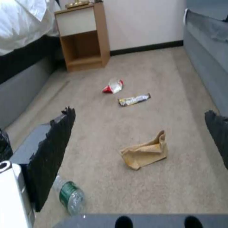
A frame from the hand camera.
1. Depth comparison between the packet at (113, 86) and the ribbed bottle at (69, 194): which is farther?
The packet.
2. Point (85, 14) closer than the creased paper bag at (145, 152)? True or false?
False.
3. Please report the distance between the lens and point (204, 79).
Approx. 0.916 m.
